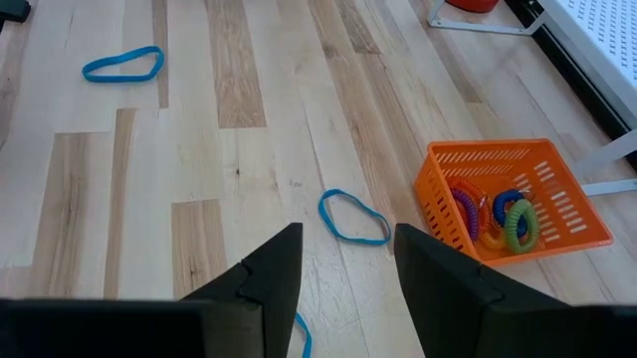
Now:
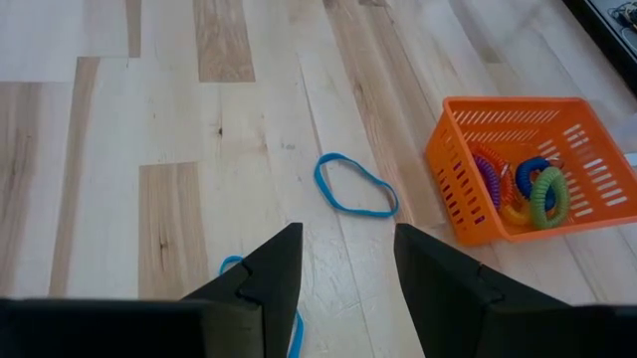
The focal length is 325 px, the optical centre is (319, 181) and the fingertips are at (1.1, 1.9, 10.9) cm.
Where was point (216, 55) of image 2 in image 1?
[232, 103]
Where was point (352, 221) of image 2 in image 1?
[351, 248]
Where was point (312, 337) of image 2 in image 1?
[319, 350]
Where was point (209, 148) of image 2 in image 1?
[228, 187]
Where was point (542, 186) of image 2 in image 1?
[514, 216]
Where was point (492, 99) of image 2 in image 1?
[469, 143]
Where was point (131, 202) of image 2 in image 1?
[165, 235]
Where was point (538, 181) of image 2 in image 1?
[511, 212]
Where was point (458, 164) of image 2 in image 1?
[441, 199]
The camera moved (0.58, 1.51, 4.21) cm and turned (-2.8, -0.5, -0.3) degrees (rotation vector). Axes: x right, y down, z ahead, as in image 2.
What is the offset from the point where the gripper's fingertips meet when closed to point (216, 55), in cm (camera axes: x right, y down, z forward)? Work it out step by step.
Same point in image 1: (232, 103)
Lens distortion: small
Corrected for the turn = (232, 103) rotated by (2.8, 0.5, 0.3) degrees = (234, 86)
Shift in y = 86 - 55 = 31 px
Pixels from centre = 86 - 181 = -95 px
Depth = (focal length · move down - pixels from centre · move ahead) / shift = (325 · 1.51 - (-95) · 4.21) / 31 = (490.75 - (-399.95)) / 31 = 890.7 / 31 = 28.7 cm
Right of the camera ≈ -9.1 cm
Down from the camera ≈ -11.3 cm
From the fingertips = (right, down, depth) - fingertips = (-9.1, -11.3, 28.7) - (1.1, 1.9, 10.9) = (-10.2, -13.2, 17.8) cm
Would closing now pinch that exact spot? no
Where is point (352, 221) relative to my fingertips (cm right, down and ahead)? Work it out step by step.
Same point in image 1: (351, 248)
Lens distortion: small
Corrected for the turn = (351, 248) rotated by (2.8, 0.5, 0.3) degrees = (353, 232)
Shift in y = 232 - 221 = 11 px
Pixels from centre = 232 - 181 = 51 px
Depth = (focal length · move down - pixels from centre · move ahead) / shift = (325 · 1.51 - 51 · 4.21) / 11 = (490.75 - 214.71) / 11 = 276.04 / 11 = 25.1 cm
Right of the camera = (x - centre x) · depth / focal length = (352 - 319) · 25.1 / 325 = 2.5 cm
Down from the camera = (y - centre y) · depth / focal length = (221 - 181) · 25.1 / 325 = 3.1 cm
From the fingertips = (right, down, depth) - fingertips = (2.5, 3.1, 25.1) - (1.1, 1.9, 10.9) = (1.4, 1.2, 14.2) cm
Would closing now pinch that exact spot? no
